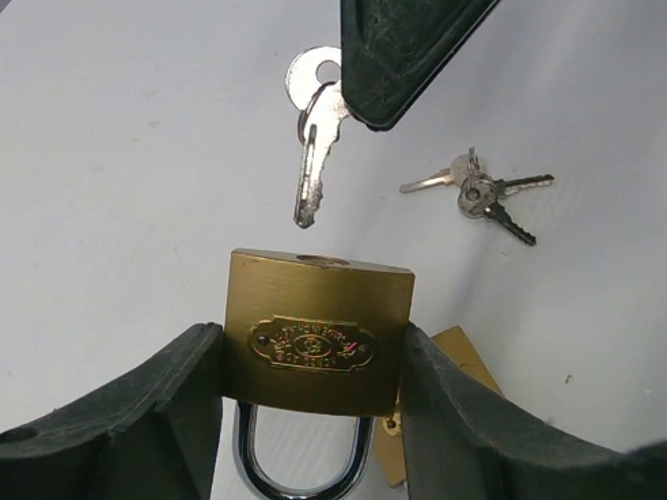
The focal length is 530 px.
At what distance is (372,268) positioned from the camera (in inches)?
5.45

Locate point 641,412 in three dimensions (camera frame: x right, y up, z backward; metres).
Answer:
(0.119, -0.063, -0.202)

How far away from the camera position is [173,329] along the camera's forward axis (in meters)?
0.280

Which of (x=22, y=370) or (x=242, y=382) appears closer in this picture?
(x=242, y=382)

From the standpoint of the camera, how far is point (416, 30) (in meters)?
0.118

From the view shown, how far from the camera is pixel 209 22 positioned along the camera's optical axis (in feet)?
1.304

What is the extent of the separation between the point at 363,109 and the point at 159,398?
3.04 inches

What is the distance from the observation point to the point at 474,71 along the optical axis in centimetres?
30.3

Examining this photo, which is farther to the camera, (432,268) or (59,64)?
(59,64)

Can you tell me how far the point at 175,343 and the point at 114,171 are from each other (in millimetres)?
262

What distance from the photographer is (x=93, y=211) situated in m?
0.340

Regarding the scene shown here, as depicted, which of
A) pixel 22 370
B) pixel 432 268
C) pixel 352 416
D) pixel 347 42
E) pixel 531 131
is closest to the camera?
pixel 352 416

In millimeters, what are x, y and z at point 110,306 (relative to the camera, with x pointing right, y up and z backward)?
(-127, -32, -299)

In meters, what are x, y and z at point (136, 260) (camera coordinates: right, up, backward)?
(-0.115, -0.006, -0.310)

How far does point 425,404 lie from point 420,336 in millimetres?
27

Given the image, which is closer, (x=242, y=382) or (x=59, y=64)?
(x=242, y=382)

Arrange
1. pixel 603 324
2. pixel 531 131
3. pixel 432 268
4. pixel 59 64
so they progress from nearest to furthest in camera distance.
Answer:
pixel 603 324
pixel 432 268
pixel 531 131
pixel 59 64

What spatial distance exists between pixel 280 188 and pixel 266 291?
0.177 m

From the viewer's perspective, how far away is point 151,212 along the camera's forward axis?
1.064 feet

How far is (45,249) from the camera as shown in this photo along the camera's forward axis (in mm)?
336

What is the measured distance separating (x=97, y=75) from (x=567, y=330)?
0.373 meters

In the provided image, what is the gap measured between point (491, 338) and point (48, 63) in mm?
410

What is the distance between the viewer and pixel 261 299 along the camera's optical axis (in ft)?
0.440
